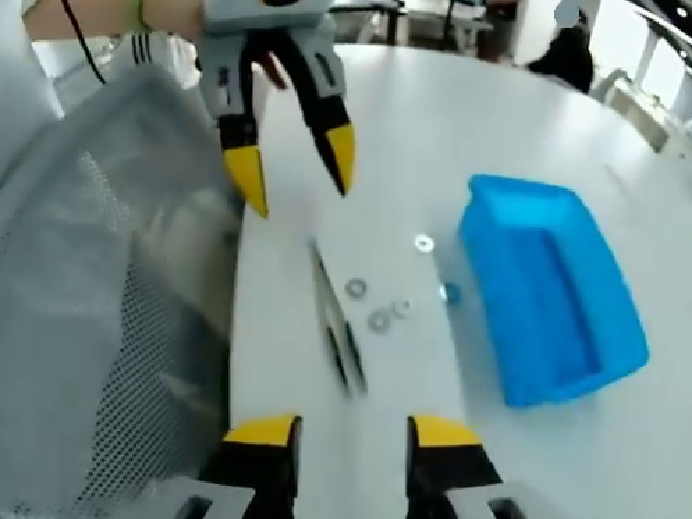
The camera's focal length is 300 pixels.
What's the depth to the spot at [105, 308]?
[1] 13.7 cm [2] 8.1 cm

[1] 13.7 cm

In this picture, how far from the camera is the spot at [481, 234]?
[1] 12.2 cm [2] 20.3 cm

[2] 20.3 cm

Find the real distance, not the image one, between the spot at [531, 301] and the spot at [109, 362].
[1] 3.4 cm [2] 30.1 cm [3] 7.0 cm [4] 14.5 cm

[2] 30.1 cm

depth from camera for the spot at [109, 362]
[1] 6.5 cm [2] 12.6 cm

[2] 12.6 cm

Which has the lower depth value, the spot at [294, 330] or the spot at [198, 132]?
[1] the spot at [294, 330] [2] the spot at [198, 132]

[1] the spot at [294, 330]

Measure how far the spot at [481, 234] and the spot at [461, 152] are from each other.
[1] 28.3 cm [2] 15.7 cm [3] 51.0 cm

[2] 15.7 cm

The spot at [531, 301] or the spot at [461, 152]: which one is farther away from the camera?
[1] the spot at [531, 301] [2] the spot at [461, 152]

[2] the spot at [461, 152]

